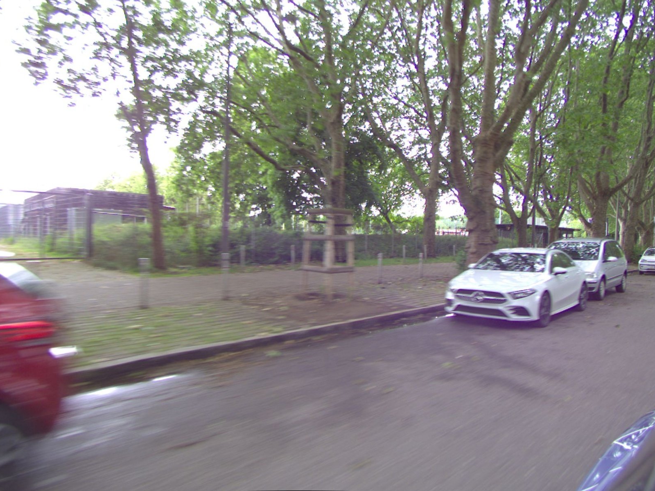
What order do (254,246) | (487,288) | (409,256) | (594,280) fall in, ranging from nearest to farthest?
(487,288), (594,280), (254,246), (409,256)

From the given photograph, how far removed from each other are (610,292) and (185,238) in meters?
15.1

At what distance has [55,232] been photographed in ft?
60.1

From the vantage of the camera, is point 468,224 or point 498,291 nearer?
point 498,291

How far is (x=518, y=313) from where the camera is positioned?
7.58m

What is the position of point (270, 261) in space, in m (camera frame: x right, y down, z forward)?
(-2.49, 0.66, 17.46)

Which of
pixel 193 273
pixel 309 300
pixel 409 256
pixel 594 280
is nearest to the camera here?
pixel 309 300

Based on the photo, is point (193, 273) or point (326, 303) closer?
point (326, 303)

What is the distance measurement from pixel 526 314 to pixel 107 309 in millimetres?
7581

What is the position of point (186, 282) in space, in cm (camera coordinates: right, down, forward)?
(-386, 97, 1087)

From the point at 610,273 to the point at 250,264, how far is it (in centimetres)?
1190

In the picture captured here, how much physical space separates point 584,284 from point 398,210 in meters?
43.3

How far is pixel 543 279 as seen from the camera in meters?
7.91

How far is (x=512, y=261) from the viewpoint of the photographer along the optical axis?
10.1 metres

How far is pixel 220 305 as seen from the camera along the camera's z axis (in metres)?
8.01

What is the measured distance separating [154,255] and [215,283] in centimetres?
367

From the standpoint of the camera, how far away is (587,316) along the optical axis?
8862 mm

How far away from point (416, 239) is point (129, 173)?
147 ft

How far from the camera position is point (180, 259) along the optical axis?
15.0 metres

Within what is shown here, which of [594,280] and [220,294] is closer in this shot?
[220,294]

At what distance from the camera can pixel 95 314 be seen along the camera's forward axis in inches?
266

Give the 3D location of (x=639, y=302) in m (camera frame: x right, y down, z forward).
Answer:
(7.99, 1.40, 11.05)

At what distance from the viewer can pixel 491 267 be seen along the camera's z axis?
29.1 ft
